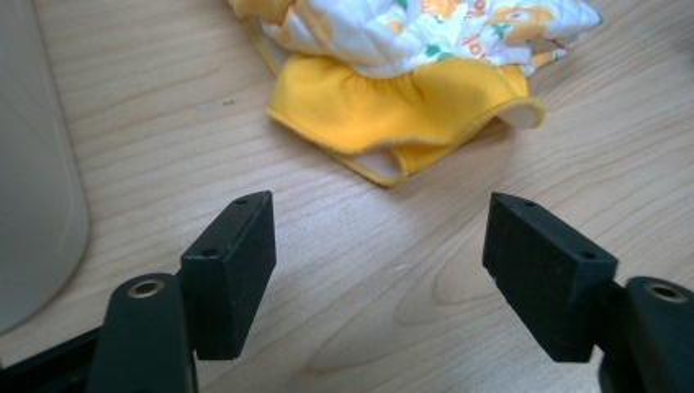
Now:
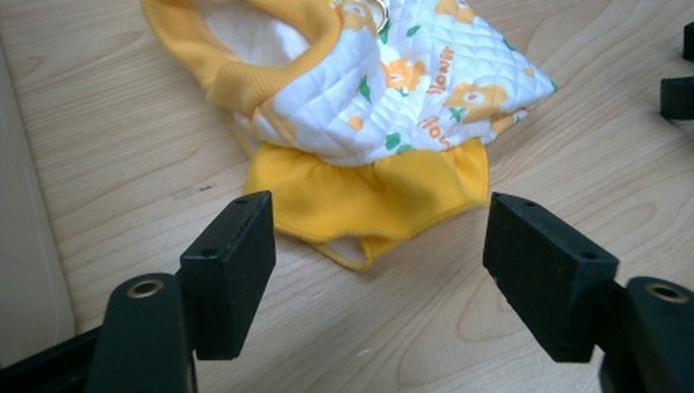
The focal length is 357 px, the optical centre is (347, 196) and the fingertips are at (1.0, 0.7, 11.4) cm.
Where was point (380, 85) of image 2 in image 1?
[416, 6]
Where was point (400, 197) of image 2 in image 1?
[441, 101]
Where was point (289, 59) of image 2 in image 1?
out of view
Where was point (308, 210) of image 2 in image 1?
[339, 121]
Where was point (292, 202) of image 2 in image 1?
[322, 110]
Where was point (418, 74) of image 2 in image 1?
[454, 3]
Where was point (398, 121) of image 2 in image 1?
[436, 38]
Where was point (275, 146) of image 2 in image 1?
[306, 55]
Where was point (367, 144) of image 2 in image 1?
[406, 50]
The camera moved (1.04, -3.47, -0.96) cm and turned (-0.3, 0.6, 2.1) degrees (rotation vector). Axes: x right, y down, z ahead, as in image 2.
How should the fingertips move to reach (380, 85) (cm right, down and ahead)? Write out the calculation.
Same point in image 1: (416, 6)
Lens distortion: small
With the camera's turn undone = (416, 6) rotated by (0.3, -0.6, -2.1) degrees = (405, 2)
Disparity in y = 2 - 85 = -83 px
Pixels from centre = 2 - 196 = -194 px
Depth = (focal length * move down - pixels from centre * move ahead) / disparity = (357 * (-3.47) - (-194) * (-0.96)) / (-83) = (-1238.79 - 186.24) / (-83) = -1425.03 / (-83) = 17.2 cm
Right of the camera = (x - centre x) * depth / focal length = (380 - 347) * 17.2 / 357 = 1.6 cm
Down from the camera = (y - centre y) * depth / focal length = (85 - 196) * 17.2 / 357 = -5.3 cm
Offset = (right, down, depth) - fingertips = (1.6, -5.3, 17.2) - (1.0, 0.7, 11.4) = (0.6, -6.0, 5.8) cm
Between the fingers? no
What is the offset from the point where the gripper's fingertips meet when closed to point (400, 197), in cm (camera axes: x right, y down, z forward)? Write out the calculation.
Same point in image 1: (441, 101)
Lens distortion: small
With the camera's turn undone = (441, 101) rotated by (0.3, -0.6, -2.1) degrees = (434, 96)
Disparity in y = 96 - 197 = -101 px
Pixels from centre = 96 - 196 = -100 px
Depth = (focal length * move down - pixels from centre * move ahead) / disparity = (357 * (-3.47) - (-100) * (-0.96)) / (-101) = (-1238.79 - 96) / (-101) = -1334.79 / (-101) = 13.2 cm
Right of the camera = (x - centre x) * depth / focal length = (400 - 347) * 13.2 / 357 = 2.0 cm
Down from the camera = (y - centre y) * depth / focal length = (197 - 196) * 13.2 / 357 = 0.0 cm
Offset = (right, down, depth) - fingertips = (2.0, 0.0, 13.2) - (1.0, 0.7, 11.4) = (1.0, -0.7, 1.8) cm
Between the fingers? no
